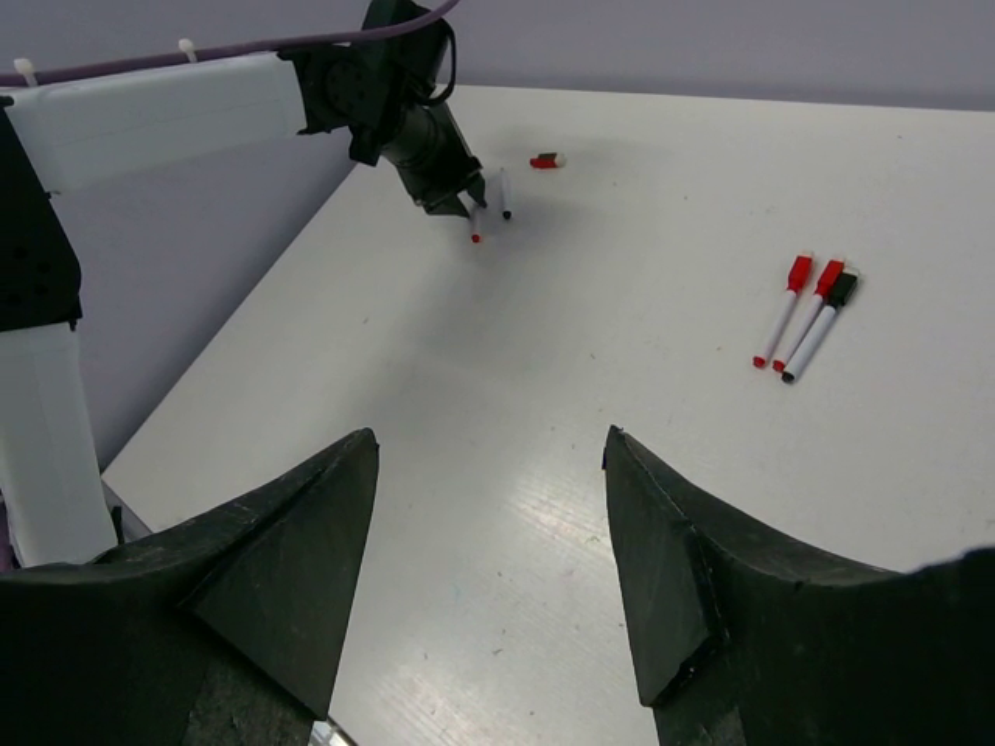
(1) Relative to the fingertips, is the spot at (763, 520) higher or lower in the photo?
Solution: Lower.
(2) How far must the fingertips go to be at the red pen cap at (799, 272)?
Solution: 17.2 inches.
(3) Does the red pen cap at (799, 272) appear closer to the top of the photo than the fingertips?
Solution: Yes.
